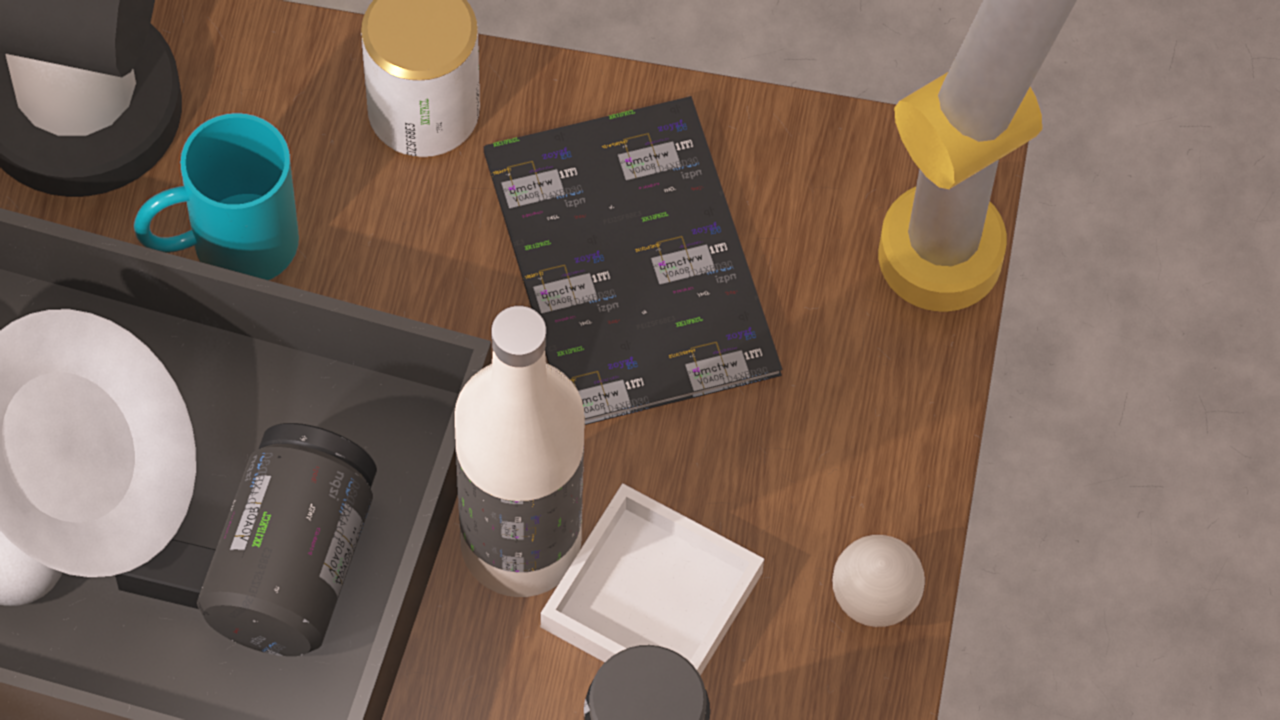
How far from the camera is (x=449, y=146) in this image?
8.380 ft

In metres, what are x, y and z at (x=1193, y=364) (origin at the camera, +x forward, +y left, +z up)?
(3.287, -0.468, -0.004)

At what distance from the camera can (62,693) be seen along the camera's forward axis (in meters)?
2.314

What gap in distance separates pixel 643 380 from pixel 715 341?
0.178ft

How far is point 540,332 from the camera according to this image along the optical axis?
217.4 centimetres

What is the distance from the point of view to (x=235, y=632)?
238.2cm

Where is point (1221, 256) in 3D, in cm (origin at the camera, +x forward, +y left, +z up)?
(333.2, -49.8, 8.9)

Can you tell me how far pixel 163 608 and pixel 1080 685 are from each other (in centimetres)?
99.5

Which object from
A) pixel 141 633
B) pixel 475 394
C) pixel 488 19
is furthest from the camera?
pixel 488 19

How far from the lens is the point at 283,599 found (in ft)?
7.671

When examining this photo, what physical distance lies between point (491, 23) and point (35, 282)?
970 millimetres

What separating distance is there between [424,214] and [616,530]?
0.258 m

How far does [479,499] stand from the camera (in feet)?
7.587

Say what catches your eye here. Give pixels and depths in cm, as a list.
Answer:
- mug (232, 198): 254.1 cm
- plate (89, 445): 237.8 cm

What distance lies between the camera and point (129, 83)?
99.29 inches

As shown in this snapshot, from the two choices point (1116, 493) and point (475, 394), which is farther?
point (1116, 493)

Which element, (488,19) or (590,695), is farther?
(488,19)

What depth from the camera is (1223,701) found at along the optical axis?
315.6cm
